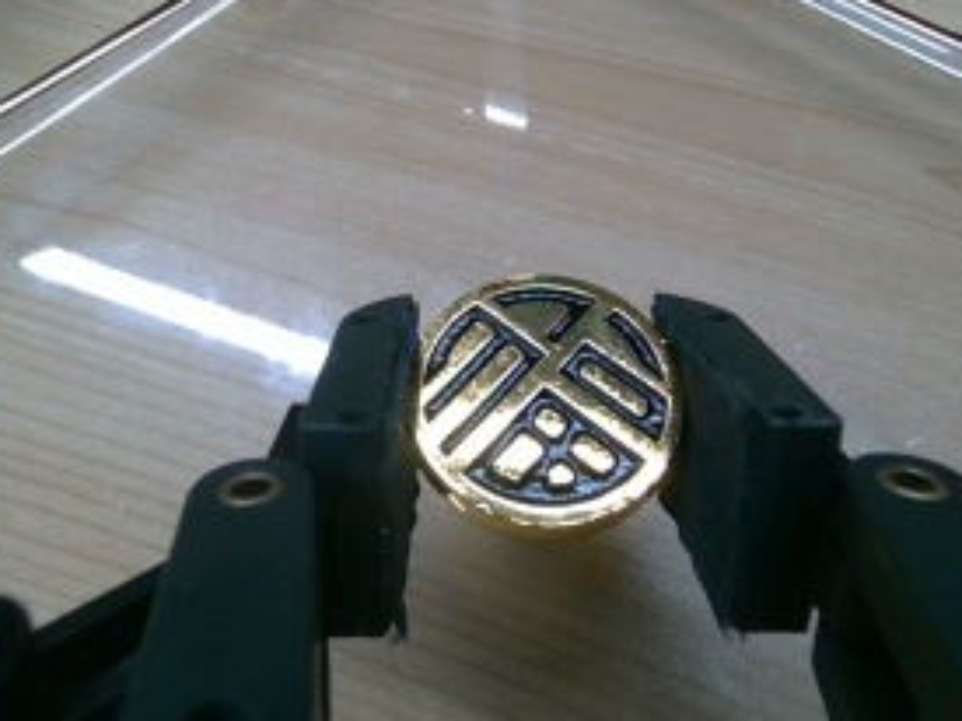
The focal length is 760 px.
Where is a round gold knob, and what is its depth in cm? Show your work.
Position in the image: (547, 411)
Edge pixels: (418, 406), (676, 406)
Size in pixels = 676 - 418 = 258 px
True size: about 3.0 cm
Depth = focal length * true size / size in pixels = 760 * 3.0 / 258 = 8.8 cm
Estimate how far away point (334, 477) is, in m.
0.072
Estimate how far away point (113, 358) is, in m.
0.142
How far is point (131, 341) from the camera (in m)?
0.144
